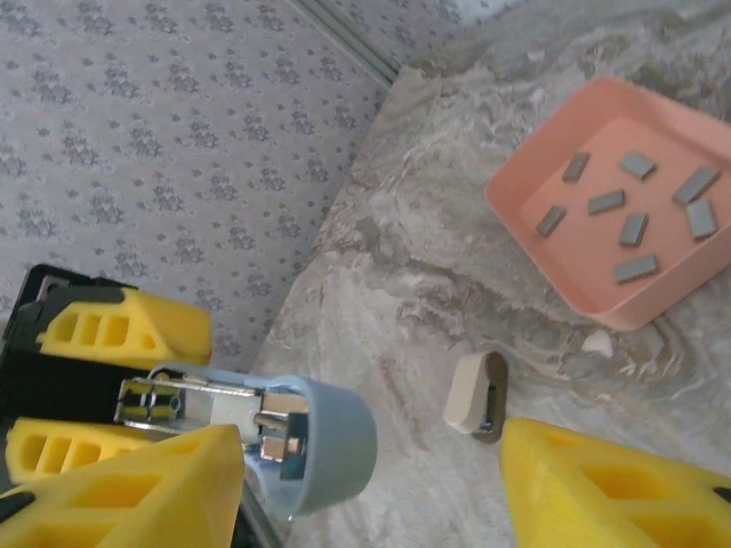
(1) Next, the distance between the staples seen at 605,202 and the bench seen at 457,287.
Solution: 15.0 centimetres
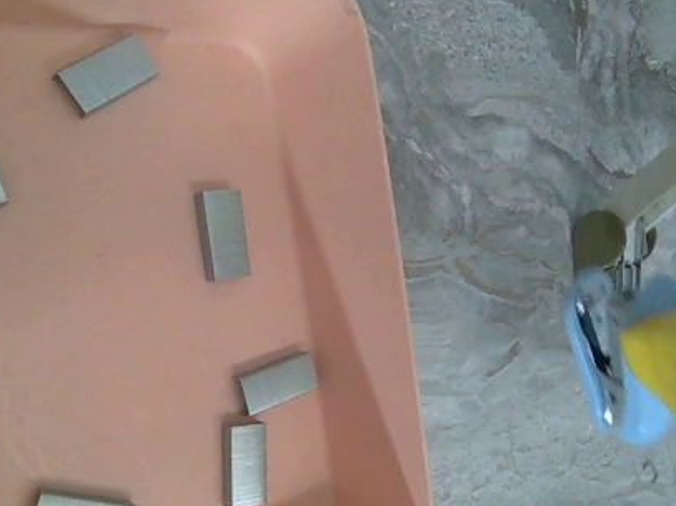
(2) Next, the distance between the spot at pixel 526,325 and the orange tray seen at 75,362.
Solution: 18.9 centimetres
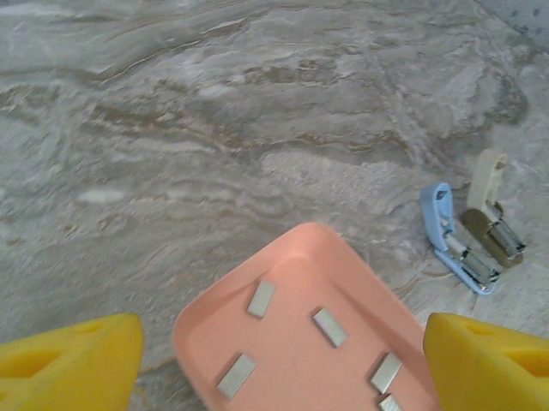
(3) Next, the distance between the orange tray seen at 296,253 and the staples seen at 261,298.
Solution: 4.7 centimetres
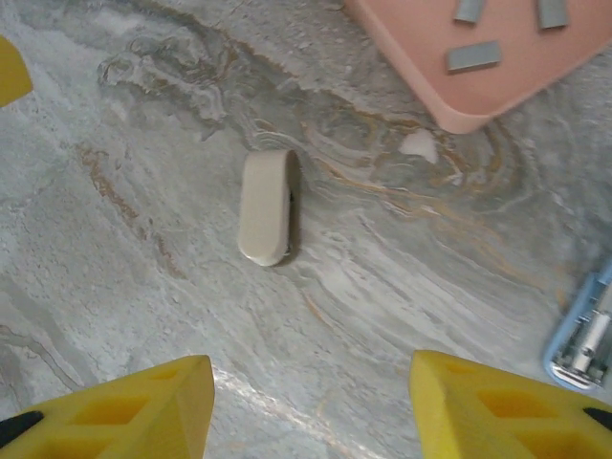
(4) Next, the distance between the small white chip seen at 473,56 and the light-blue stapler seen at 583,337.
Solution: 15.5 centimetres
